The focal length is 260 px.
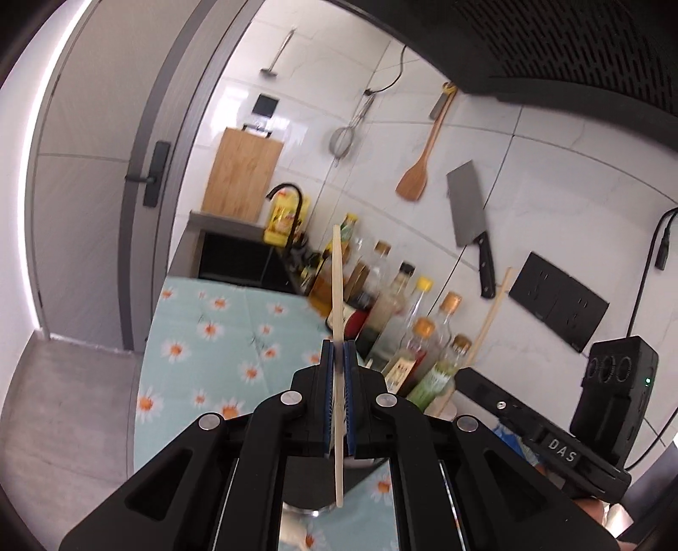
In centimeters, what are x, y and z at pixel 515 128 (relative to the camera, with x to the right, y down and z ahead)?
(35.9, -31.8, 37.9)

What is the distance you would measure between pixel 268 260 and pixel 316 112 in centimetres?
67.0

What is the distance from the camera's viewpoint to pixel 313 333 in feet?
2.05

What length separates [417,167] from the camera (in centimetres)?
61.0

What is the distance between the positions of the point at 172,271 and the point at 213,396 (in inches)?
16.10

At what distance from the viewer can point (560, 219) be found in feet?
1.02

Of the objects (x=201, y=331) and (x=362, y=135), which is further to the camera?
(x=362, y=135)

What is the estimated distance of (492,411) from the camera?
13.8cm

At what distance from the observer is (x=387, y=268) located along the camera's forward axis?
0.61 metres

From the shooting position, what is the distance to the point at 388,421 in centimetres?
7.3

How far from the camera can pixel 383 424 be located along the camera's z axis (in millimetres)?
73

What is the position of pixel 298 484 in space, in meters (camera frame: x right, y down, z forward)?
(-0.043, 0.209, 0.211)

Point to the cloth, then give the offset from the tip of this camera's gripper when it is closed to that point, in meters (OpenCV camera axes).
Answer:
(203, 339), offset (-0.264, 0.073, 0.319)

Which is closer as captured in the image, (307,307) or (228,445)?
(228,445)

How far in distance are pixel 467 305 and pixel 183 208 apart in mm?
1060

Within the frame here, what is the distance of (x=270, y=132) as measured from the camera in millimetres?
894

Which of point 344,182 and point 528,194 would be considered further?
point 344,182

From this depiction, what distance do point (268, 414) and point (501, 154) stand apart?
1.880ft
